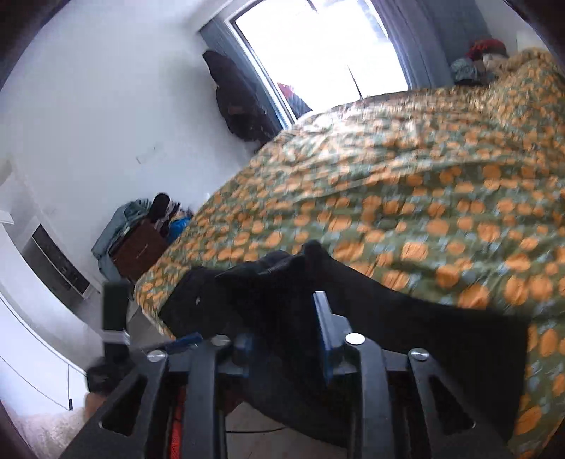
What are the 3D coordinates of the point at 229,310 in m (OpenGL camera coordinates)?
(-0.098, -0.119, -0.360)

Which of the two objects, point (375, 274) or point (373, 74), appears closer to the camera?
point (375, 274)

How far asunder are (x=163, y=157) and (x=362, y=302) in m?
2.29

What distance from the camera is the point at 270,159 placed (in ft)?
3.46

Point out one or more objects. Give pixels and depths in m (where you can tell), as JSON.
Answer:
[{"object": "pants", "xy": [406, 318], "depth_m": 0.224}, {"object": "brown box", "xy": [138, 251], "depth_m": 1.336}, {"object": "bright window", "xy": [318, 46]}]

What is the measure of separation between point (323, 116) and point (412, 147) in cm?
100.5

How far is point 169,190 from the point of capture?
194.3cm

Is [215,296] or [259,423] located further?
[259,423]

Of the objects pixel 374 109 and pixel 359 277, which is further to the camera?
pixel 374 109

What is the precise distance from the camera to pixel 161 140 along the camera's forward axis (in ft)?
5.94

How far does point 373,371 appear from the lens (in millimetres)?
59

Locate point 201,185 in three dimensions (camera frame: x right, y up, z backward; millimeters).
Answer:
(-927, 635, -2245)

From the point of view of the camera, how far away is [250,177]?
0.97 meters

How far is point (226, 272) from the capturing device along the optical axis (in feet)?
1.39

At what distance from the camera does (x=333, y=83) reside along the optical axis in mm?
2259

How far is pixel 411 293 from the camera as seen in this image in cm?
24.8

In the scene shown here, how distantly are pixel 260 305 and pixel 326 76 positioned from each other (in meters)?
3.06

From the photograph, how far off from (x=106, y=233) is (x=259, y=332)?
179.8cm
